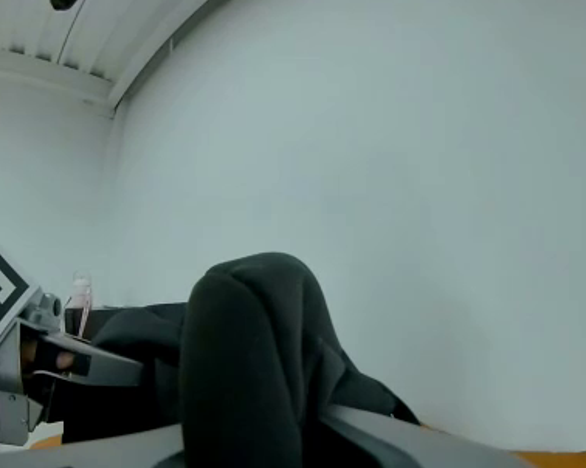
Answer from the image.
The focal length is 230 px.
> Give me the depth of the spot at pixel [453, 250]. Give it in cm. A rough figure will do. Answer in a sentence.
The camera sees the spot at pixel [453, 250] at a depth of 39 cm.
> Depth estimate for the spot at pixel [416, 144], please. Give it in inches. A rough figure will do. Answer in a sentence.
Along the camera's viewing axis, the spot at pixel [416, 144] is 18 in out.
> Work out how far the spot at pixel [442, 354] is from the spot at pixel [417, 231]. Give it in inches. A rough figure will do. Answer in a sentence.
Between the spot at pixel [442, 354] and the spot at pixel [417, 231], the distance is 10 in.
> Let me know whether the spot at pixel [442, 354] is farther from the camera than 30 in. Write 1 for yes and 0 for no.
0
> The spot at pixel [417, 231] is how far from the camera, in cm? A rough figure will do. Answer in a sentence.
Looking through the camera, the spot at pixel [417, 231] is about 43 cm away.
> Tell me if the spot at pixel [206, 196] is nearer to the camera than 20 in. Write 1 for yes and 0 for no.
0
